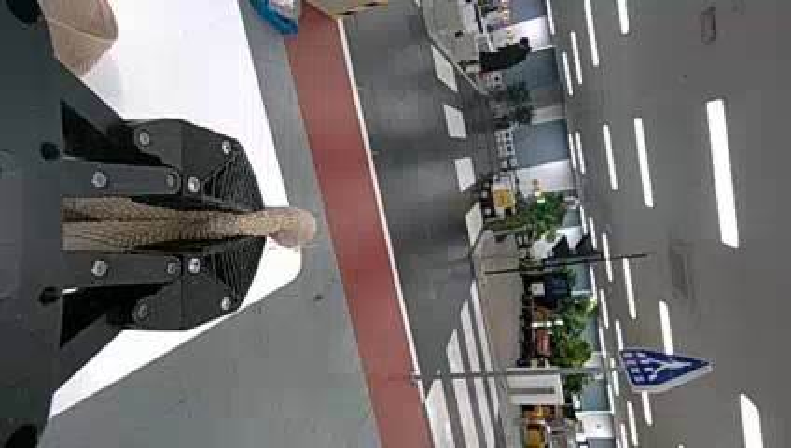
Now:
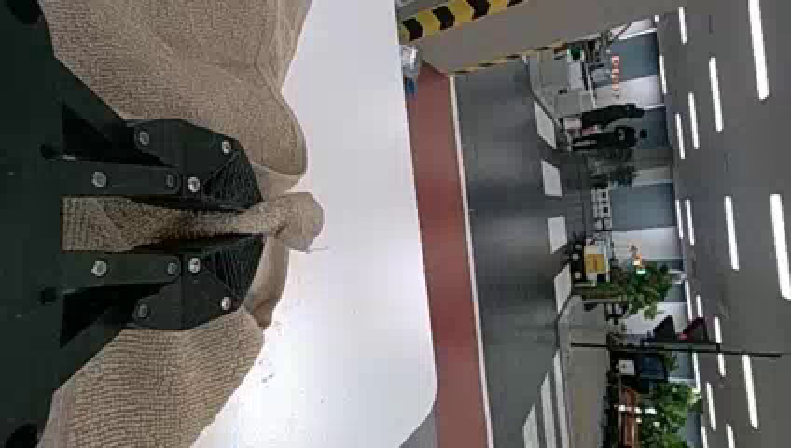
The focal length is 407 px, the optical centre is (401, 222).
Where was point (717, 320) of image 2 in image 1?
[604, 235]
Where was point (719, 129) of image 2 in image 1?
[595, 64]
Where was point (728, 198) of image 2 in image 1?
[606, 127]
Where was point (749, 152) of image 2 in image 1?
[618, 83]
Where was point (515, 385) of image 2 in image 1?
[436, 313]
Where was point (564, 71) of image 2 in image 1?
[458, 14]
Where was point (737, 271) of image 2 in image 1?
[616, 190]
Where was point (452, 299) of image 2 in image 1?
[364, 240]
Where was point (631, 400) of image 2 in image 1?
[542, 316]
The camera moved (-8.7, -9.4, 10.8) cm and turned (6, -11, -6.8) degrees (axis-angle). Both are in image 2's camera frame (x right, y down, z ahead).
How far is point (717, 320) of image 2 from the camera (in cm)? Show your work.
Match in image 1: (604, 235)
Lens distortion: small
Corrected for the turn = (604, 235) rotated by (-6, 11, 6.8) degrees = (711, 315)
Shift in x = 711 - 717 = -6 px, too small to triangulate
Depth ≈ 893.0 cm
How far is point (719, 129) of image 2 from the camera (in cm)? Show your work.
Match in image 1: (595, 64)
Lens distortion: small
Corrected for the turn = (595, 64) rotated by (-6, 11, 6.8) degrees = (710, 126)
Shift in x = 710 - 719 = -9 px, too small to triangulate
Depth ≈ 710.4 cm
